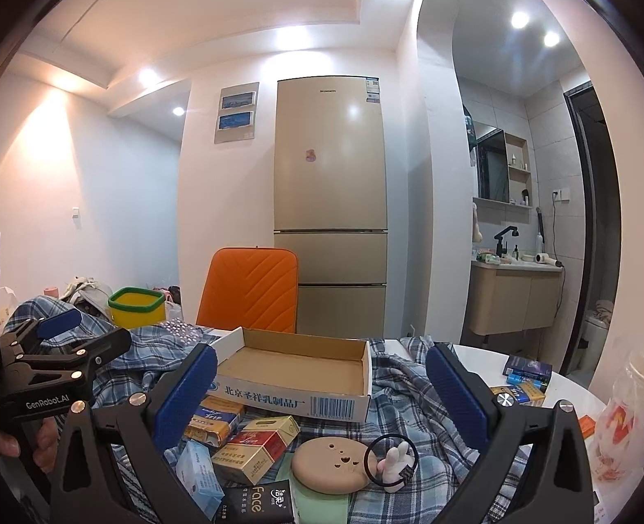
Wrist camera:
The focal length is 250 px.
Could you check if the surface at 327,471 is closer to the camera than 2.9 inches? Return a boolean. false
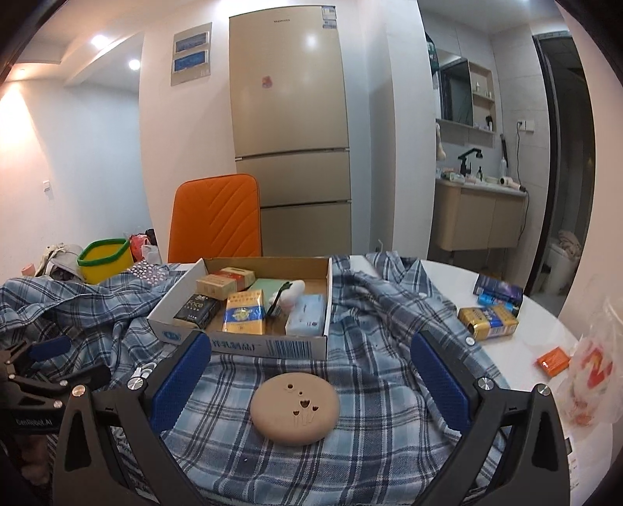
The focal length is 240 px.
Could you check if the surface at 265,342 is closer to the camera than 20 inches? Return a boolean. true
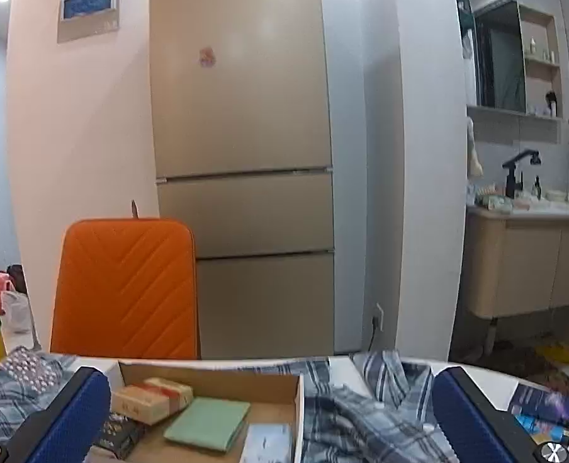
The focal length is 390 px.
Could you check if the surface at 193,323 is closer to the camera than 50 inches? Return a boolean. true
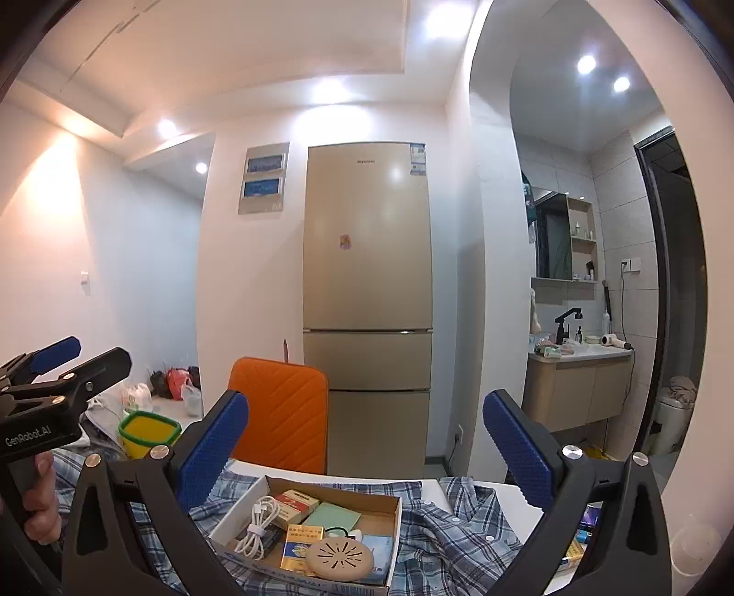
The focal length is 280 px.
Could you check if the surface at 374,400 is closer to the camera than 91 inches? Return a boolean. true
